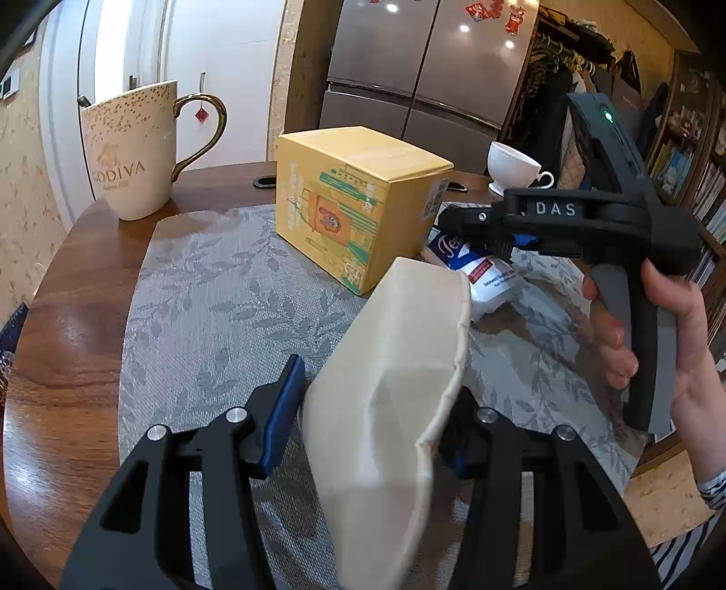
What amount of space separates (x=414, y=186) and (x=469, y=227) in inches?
1.93

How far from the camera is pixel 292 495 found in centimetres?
8.6

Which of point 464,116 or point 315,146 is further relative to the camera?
point 464,116

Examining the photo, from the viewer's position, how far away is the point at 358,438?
0.07 m

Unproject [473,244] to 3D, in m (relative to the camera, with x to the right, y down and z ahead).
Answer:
(0.073, -0.034, 0.168)

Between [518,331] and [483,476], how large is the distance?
13.9cm

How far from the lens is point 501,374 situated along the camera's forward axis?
141 mm

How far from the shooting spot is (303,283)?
0.535 ft

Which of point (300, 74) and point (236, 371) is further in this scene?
point (300, 74)

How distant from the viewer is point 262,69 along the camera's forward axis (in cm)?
85.7

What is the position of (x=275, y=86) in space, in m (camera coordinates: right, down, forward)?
(-0.362, -0.905, 0.906)

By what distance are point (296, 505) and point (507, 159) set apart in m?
0.42

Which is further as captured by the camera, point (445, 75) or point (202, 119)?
point (202, 119)

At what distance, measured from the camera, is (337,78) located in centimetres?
80.3

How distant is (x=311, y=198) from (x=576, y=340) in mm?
222

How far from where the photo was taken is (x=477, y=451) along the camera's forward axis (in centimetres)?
6.4

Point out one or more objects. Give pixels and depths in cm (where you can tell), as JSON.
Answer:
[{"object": "round wooden counter", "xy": [64, 363]}, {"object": "beige paper filter", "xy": [390, 400], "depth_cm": 7.0}, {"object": "yellow cartoon box", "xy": [359, 208], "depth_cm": 13.1}, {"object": "cream mug", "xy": [132, 154]}]

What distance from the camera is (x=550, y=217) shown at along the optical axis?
11.7 centimetres
